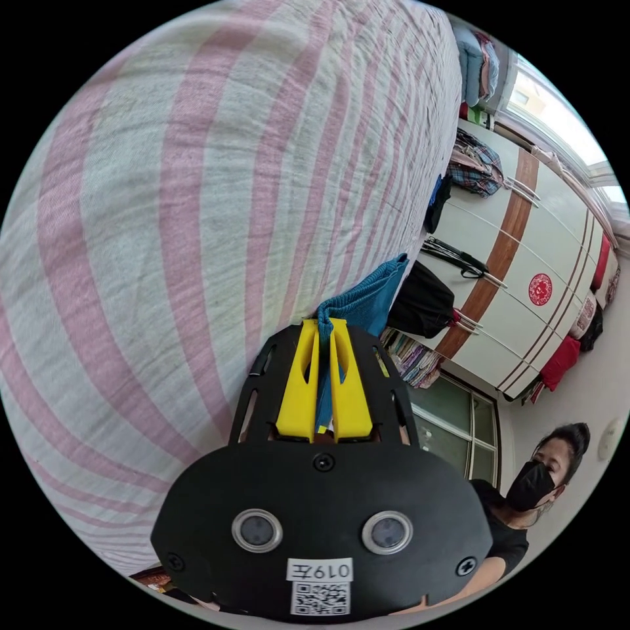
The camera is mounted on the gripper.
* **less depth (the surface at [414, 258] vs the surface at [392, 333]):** The surface at [414, 258]
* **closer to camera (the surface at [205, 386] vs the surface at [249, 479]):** The surface at [249, 479]
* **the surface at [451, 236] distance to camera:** 56.2 inches
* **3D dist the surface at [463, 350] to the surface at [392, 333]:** 38.4 inches
